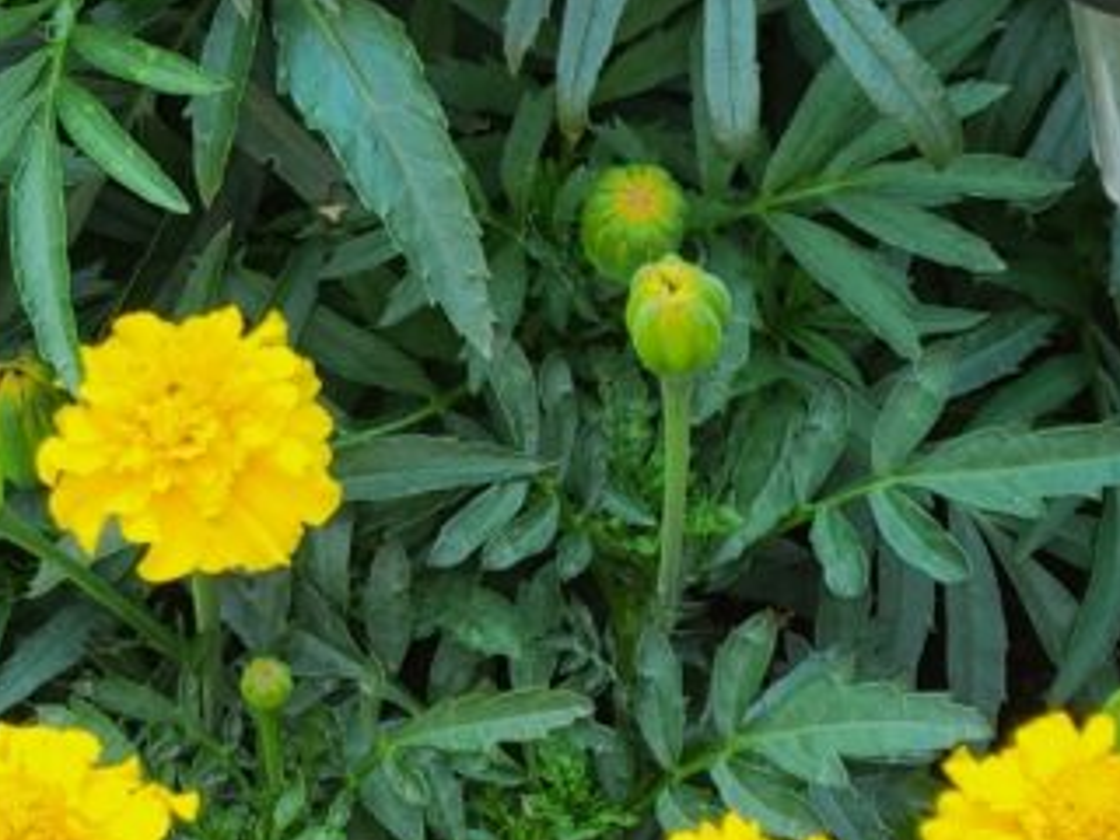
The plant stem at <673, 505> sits 0.91 meters from the camera.
